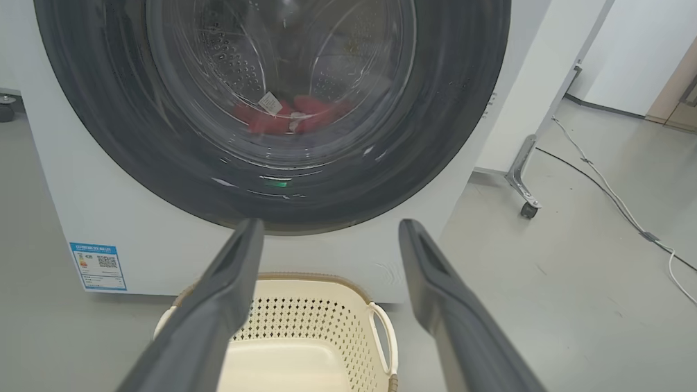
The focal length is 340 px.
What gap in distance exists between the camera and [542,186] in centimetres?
134.8

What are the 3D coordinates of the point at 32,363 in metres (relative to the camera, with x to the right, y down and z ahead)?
(-0.430, 0.229, 0.442)

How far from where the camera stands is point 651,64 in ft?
8.987

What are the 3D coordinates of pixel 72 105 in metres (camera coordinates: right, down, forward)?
(-0.287, -0.093, 0.330)

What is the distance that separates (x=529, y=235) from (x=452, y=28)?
0.857 m

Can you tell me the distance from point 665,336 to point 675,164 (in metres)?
1.896

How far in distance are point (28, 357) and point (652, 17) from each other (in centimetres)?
385.0

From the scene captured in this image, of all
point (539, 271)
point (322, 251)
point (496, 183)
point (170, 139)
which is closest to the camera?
point (170, 139)

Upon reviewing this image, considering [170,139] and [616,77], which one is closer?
[170,139]

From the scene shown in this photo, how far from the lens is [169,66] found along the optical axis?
37.2 cm

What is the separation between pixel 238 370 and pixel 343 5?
1.709 ft

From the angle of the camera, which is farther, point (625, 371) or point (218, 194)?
point (625, 371)

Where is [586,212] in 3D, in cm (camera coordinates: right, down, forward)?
(85.9, 6.1, 125.3)

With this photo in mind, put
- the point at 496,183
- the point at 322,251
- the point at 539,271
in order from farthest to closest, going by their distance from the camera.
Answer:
the point at 496,183
the point at 539,271
the point at 322,251

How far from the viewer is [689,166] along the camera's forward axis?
2.157 metres

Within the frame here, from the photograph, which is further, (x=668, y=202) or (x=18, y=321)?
(x=668, y=202)

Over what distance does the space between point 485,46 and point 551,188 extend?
120.3cm

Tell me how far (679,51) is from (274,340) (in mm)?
3804

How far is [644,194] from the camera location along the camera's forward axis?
153.5 centimetres

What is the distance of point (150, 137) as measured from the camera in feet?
1.257

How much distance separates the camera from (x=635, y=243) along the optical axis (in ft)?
3.788

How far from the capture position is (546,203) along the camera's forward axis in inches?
48.57

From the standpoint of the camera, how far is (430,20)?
36.1 centimetres
